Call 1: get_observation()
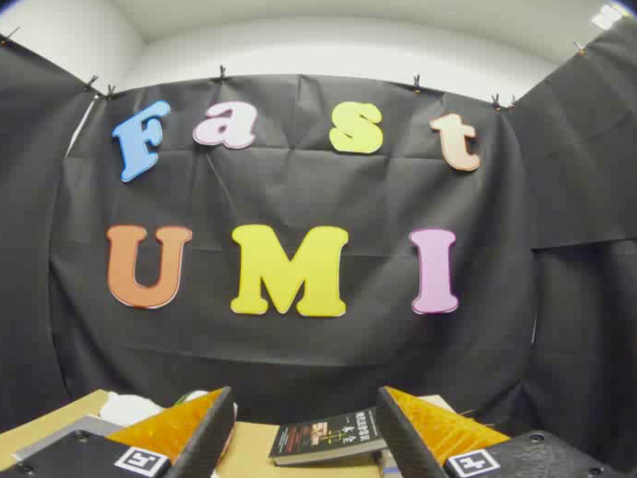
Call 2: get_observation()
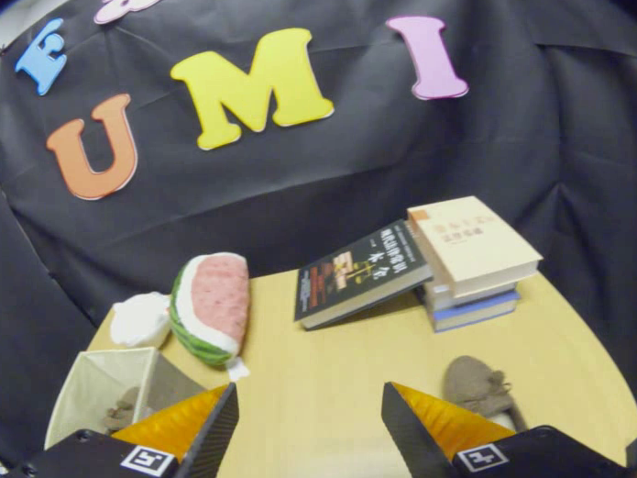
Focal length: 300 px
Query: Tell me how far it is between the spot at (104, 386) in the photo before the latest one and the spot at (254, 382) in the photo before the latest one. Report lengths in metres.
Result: around 0.611 m
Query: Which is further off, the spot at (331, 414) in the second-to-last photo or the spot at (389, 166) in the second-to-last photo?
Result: the spot at (389, 166) in the second-to-last photo
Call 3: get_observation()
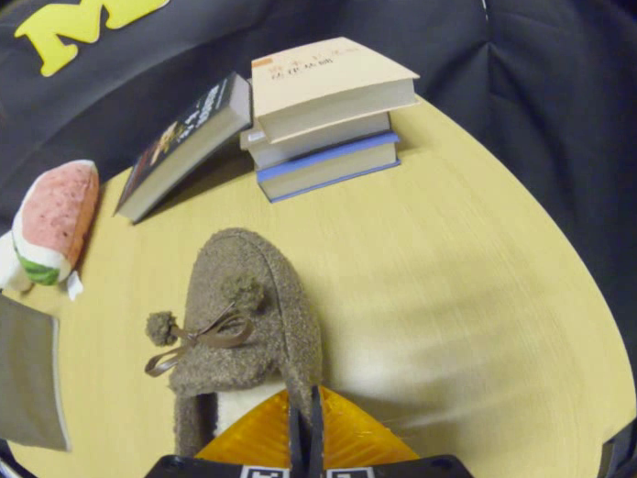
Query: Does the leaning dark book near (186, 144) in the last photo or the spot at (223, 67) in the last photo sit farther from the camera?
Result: the spot at (223, 67) in the last photo
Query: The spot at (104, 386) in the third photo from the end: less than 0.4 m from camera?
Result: no
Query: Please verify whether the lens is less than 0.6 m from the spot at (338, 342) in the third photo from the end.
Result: no
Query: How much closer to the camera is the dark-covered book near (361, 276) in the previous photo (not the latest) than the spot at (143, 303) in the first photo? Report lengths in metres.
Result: 0.310 m
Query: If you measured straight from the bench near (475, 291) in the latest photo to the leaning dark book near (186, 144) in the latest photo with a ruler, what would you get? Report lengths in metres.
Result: around 0.360 m
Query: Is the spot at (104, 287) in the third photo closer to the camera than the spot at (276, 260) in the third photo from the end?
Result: yes
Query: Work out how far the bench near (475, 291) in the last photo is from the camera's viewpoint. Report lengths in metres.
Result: around 0.222 m
